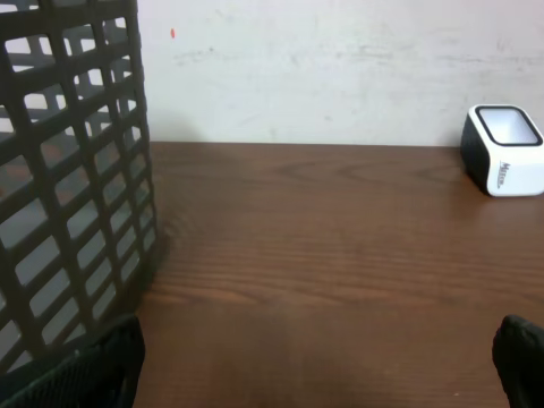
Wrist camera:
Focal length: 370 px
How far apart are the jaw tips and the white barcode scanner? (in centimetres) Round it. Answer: 44
